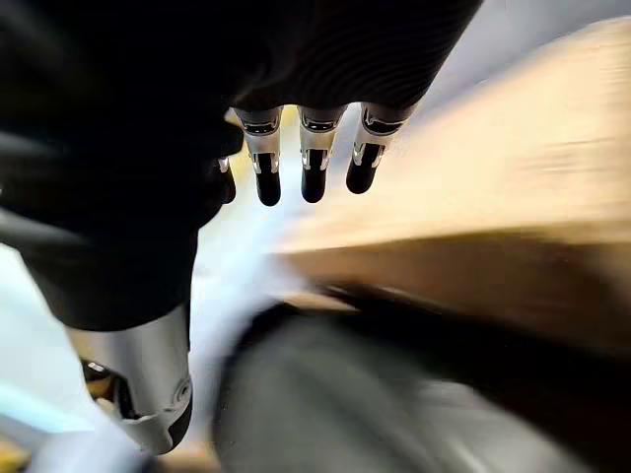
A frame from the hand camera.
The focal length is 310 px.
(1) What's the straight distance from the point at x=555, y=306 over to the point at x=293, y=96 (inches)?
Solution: 4.7 in
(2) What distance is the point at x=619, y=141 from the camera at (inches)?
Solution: 4.0 in
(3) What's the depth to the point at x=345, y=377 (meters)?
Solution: 0.142 m
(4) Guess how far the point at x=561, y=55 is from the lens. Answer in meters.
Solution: 0.142 m
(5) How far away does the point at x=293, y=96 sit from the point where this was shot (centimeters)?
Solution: 7.9 cm
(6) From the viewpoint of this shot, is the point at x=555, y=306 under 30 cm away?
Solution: yes
